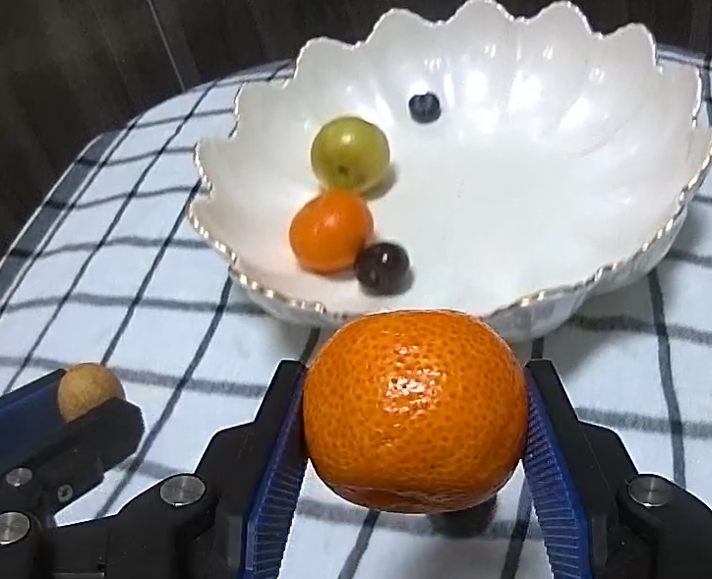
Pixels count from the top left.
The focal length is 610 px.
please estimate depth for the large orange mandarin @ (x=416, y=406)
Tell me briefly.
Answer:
Looks like 10.0 cm.
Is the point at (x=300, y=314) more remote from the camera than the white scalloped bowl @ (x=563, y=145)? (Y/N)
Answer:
N
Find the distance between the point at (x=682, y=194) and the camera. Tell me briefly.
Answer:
Approximately 23.4 cm.
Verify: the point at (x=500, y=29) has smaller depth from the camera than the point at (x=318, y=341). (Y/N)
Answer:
N
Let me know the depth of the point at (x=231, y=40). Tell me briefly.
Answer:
Estimated at 66.4 cm.
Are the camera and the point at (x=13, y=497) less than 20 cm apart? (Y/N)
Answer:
Y
